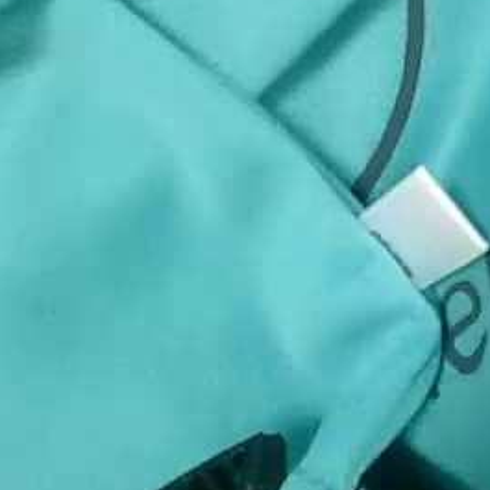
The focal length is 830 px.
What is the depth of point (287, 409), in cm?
13.2
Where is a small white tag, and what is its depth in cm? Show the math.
Location: (424, 222)
Endpoints: (391, 190), (456, 269)
Size in pixels = √((456 - 391)² + (269 - 190)²) = 102 px
Real size ≈ 1.5 cm
Distance from the camera = focal length · real size / size in pixels = 830 · 1.5 / 102 = 12.2 cm
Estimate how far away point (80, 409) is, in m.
0.129
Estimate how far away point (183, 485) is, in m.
0.114
